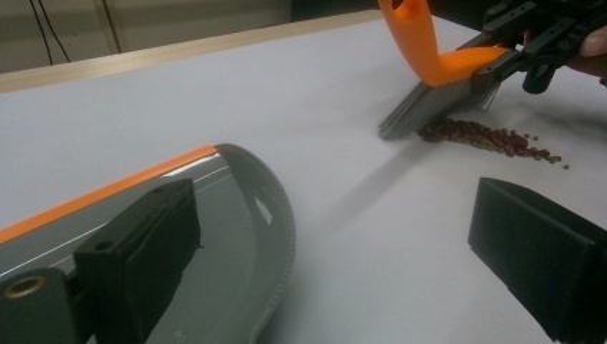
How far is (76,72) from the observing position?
0.36 metres

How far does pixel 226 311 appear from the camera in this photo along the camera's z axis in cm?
15.4

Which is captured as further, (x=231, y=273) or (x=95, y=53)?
(x=95, y=53)

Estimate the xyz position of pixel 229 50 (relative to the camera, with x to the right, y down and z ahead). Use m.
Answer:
(-0.093, -0.152, 0.390)

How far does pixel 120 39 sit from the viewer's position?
1268mm

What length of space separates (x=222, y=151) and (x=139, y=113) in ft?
0.34

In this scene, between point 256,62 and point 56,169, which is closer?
point 56,169

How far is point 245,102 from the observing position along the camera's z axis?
0.994 ft

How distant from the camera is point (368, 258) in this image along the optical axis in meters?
0.19

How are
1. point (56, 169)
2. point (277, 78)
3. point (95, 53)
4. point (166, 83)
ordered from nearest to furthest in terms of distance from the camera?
point (56, 169) → point (166, 83) → point (277, 78) → point (95, 53)

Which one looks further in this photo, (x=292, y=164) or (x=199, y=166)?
(x=292, y=164)

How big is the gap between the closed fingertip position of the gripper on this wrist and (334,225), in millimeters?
93

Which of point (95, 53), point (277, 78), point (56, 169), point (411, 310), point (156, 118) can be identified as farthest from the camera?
point (95, 53)

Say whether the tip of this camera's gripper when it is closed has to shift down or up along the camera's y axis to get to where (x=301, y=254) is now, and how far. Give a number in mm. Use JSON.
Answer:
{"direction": "down", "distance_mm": 41}

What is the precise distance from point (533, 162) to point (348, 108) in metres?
0.17

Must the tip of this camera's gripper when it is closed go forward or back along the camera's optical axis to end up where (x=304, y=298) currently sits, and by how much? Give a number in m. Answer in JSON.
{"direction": "forward", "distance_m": 0.050}

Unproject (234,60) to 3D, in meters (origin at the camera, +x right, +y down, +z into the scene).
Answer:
(-0.083, -0.133, 0.370)

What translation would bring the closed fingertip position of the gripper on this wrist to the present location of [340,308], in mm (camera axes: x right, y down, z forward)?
(9, 64, 48)

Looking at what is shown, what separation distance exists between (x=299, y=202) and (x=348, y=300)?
0.07 meters

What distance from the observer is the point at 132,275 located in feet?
0.19

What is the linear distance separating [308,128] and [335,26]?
35.4cm

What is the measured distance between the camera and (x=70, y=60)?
3.835 feet

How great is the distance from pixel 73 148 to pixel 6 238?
0.09 m

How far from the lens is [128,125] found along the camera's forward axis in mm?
261

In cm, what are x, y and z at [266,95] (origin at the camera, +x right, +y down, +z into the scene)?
(-3.8, -7.8, 31.7)

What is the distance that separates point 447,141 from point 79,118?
0.32 metres

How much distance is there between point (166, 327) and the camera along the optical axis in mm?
146
